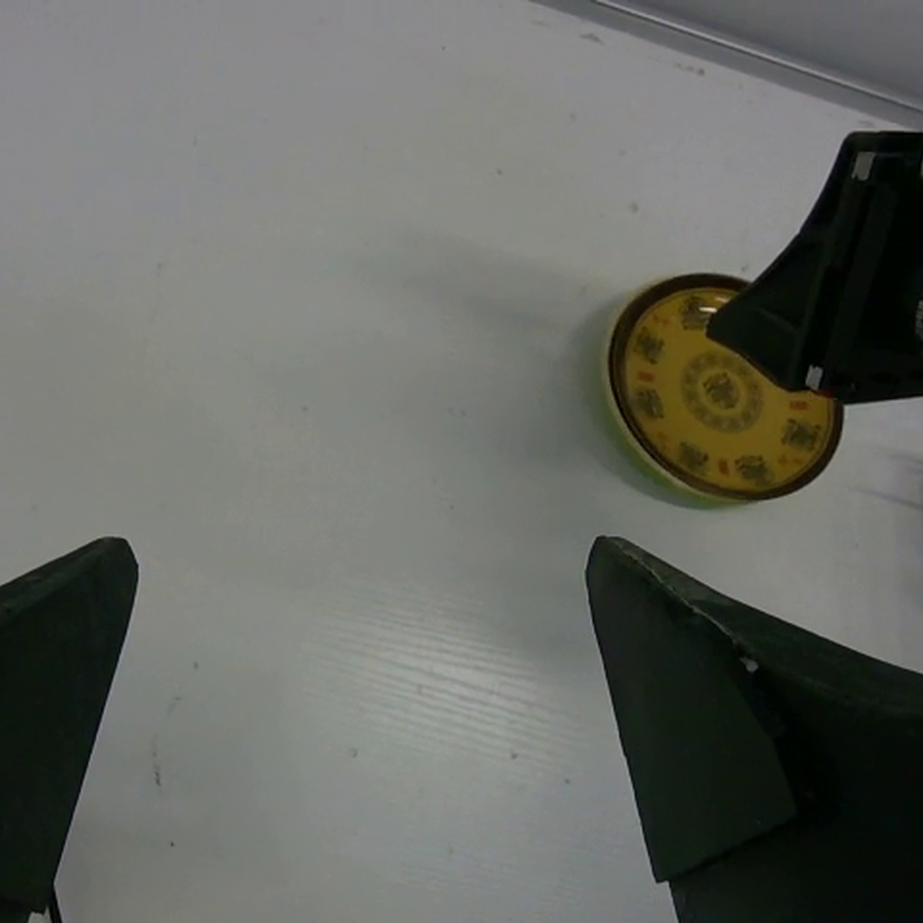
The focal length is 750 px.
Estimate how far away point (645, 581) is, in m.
0.118
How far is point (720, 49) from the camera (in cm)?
58.1
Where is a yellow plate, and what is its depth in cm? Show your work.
Pixel: (737, 437)
Endpoints: (636, 296), (789, 492)
Span in pixels = sqrt((789 - 636)^2 + (492 - 296)^2) = 249 px
Actual span: about 14.8 cm
Distance from the camera = focal length * actual span / span in pixels = 750 * 14.8 / 249 = 44.6 cm
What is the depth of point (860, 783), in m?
0.064
